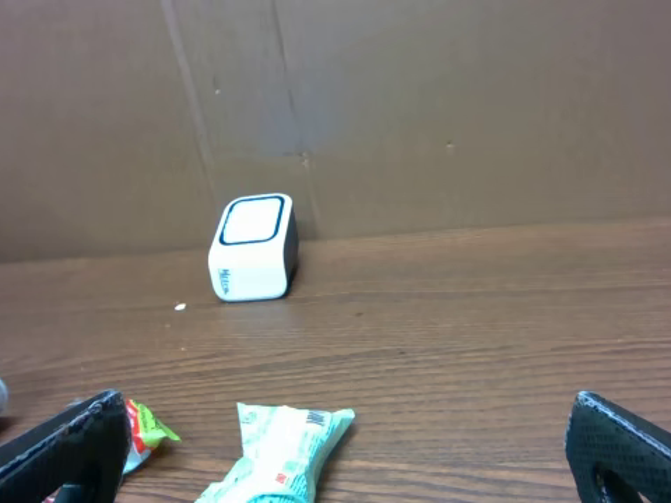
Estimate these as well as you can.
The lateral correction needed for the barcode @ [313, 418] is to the left.
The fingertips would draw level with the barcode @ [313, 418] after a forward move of 0.154 metres.
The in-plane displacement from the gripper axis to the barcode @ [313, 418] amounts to 0.022 metres left and 0.154 metres down.
